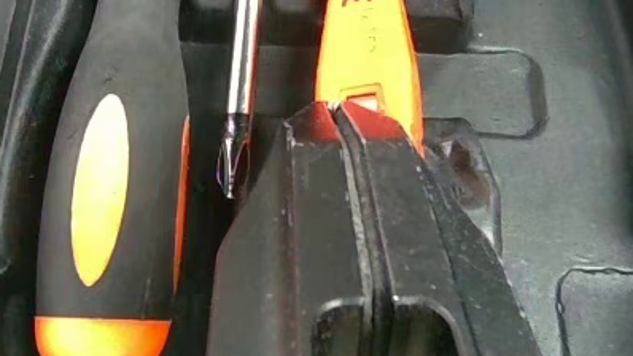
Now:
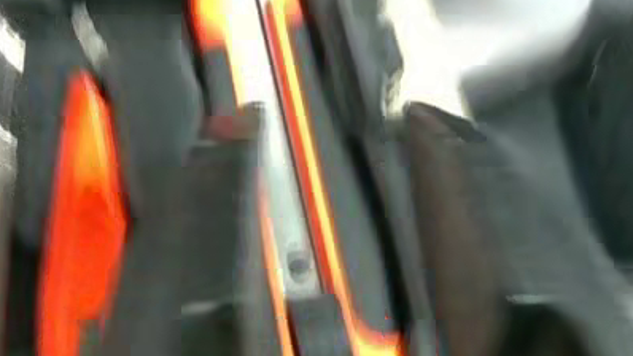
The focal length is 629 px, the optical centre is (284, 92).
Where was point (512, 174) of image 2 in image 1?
on the gripper
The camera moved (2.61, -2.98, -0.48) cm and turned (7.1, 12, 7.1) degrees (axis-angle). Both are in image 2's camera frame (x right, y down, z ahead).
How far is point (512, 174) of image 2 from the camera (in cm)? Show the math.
Same point in image 1: it moves with the camera, so can't triangulate
Depth by eye ≈ 7.7 cm
